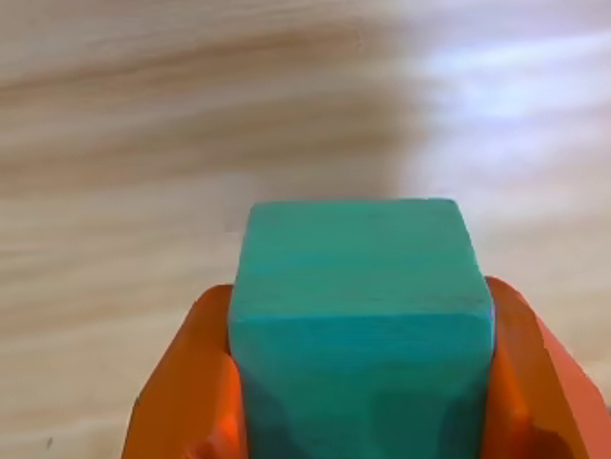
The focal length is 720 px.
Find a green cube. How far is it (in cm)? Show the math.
Position in the image: (361, 312)
Opposite edges: (233, 349), (494, 342)
Size in the image = √((494 − 233)² + (349 − 342)²) = 261 px
Real size ≈ 4.0 cm
Depth = focal length × real size ÷ size in the image = 720 × 4.0 ÷ 261 = 11.0 cm
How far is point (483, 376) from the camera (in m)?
0.111
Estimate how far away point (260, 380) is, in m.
0.115
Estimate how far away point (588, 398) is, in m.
0.101
